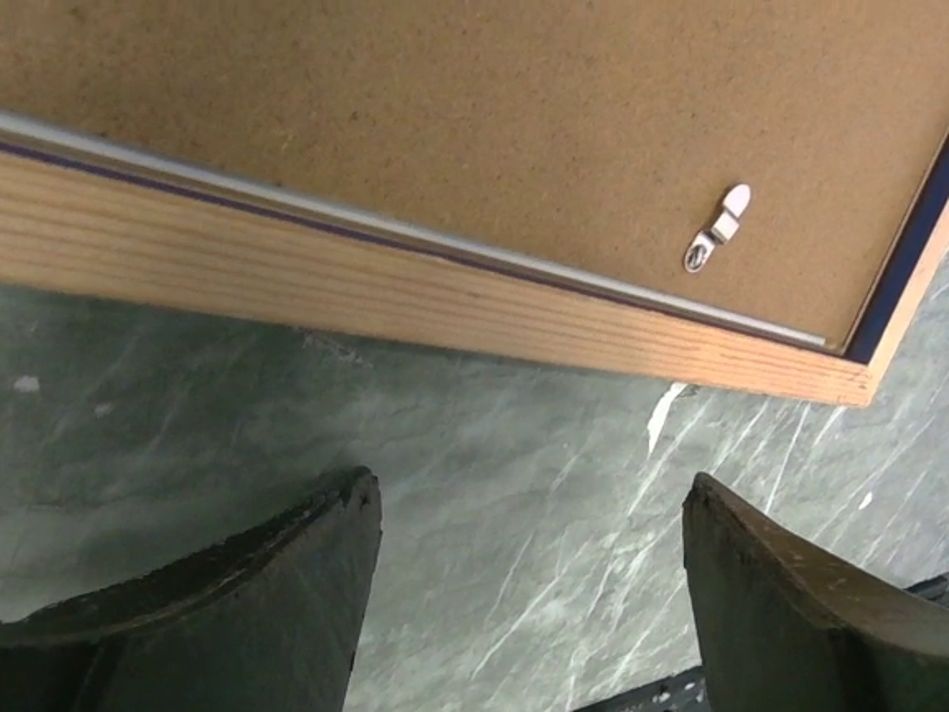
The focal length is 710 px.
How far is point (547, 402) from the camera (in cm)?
17.4
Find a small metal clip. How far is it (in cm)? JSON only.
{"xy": [717, 233], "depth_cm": 17.0}
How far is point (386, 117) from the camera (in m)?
0.111
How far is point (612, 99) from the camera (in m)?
0.135
